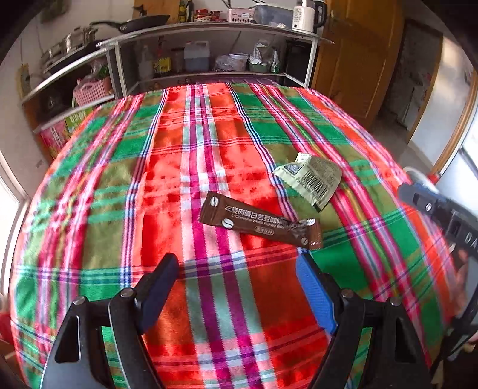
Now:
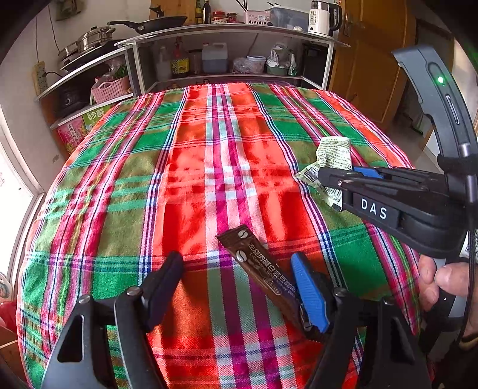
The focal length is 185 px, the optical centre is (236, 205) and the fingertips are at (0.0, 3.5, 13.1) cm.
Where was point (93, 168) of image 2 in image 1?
[73, 177]
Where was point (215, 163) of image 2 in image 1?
[191, 170]
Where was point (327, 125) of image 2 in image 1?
[307, 124]
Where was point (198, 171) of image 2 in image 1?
[174, 179]
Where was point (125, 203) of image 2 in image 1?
[104, 214]
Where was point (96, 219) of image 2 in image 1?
[78, 231]
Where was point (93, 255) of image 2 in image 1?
[78, 267]
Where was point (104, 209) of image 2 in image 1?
[85, 221]
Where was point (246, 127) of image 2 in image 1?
[223, 130]
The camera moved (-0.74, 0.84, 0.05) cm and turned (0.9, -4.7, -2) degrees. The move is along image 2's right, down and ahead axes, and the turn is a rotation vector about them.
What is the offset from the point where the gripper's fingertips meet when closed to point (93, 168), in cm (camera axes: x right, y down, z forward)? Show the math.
Same point in image 1: (73, 177)
Lens distortion: too large to triangulate
Depth ≈ 17.7 cm
Right of the camera ≈ -18.1 cm
Down from the camera ≈ -4.8 cm
From the fingertips = (right, down, depth) - fingertips = (-18.1, -4.8, 17.7) - (0.0, 3.5, 13.1) = (-18.1, -8.3, 4.6) cm
Is that point where the fingertips would close? no
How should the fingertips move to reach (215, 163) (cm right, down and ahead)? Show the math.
Same point in image 1: (191, 170)
Lens distortion: small
Corrected for the turn = (191, 170) rotated by (-0.9, 4.7, 2) degrees = (208, 172)
Shift in y = 172 - 163 = 9 px, too small to triangulate
Depth ≈ 17.5 cm
Right of the camera = (x - centre x) * depth / focal length = (215 - 236) * 17.5 / 185 = -2.0 cm
Down from the camera = (y - centre y) * depth / focal length = (163 - 205) * 17.5 / 185 = -4.0 cm
From the fingertips = (right, down, depth) - fingertips = (-2.0, -4.0, 17.5) - (0.0, 3.5, 13.1) = (-2.0, -7.5, 4.4) cm
Is that point where the fingertips would close? no
